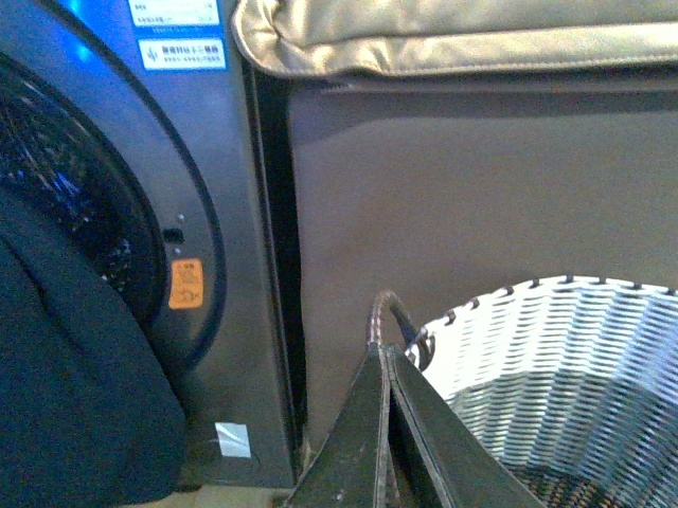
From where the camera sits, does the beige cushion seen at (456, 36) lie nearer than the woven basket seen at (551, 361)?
Yes.

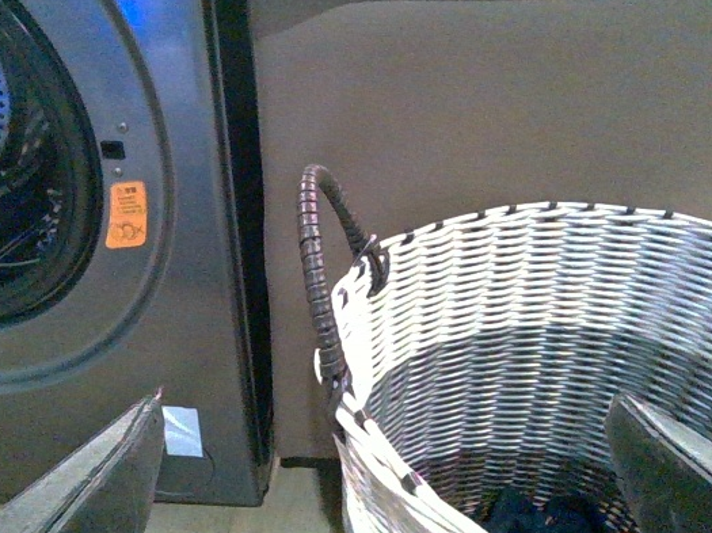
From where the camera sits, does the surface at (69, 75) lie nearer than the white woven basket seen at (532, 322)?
Yes.

